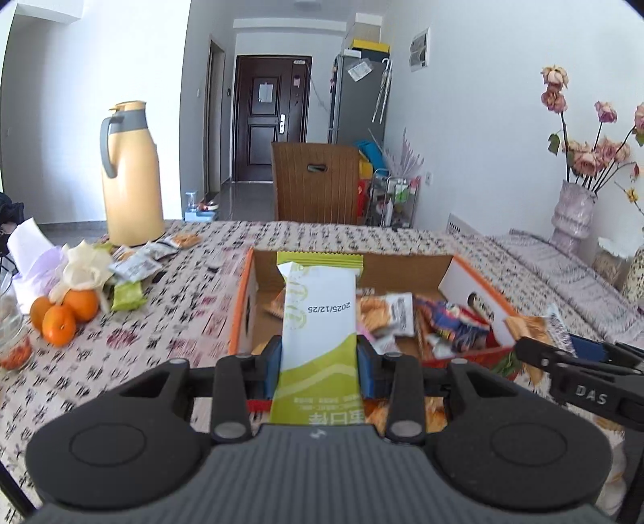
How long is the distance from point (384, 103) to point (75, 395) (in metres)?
3.202

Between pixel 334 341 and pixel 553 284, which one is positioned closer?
pixel 334 341

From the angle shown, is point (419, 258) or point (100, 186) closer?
point (419, 258)

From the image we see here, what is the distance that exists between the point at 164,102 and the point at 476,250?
267.0 centimetres

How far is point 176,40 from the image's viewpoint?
1.841 m

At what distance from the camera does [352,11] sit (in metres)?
2.729

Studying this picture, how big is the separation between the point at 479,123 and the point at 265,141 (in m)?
3.710

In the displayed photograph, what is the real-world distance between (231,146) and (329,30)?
2.348 metres

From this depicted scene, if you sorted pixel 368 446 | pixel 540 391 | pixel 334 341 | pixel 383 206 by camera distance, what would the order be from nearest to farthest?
pixel 368 446 → pixel 334 341 → pixel 540 391 → pixel 383 206

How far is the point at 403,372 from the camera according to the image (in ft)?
0.291

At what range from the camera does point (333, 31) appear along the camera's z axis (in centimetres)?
341.1

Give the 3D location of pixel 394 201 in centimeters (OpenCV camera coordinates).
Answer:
(52.7, -47.1, 203.9)

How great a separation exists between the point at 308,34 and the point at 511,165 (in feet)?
13.388

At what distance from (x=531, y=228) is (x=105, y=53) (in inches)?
137.94

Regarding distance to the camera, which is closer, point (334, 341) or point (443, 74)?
point (334, 341)

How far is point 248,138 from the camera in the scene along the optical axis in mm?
4283

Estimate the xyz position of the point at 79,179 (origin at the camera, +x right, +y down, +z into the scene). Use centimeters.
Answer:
(-245.4, -91.0, 226.2)

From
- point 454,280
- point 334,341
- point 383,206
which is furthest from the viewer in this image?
point 383,206

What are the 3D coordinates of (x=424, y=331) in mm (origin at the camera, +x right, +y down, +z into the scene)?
(125, 74, 339)

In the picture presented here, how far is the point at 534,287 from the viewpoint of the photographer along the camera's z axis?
0.524 meters

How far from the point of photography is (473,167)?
1.353 m

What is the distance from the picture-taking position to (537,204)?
0.916m

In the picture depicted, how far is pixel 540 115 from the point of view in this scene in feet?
2.675
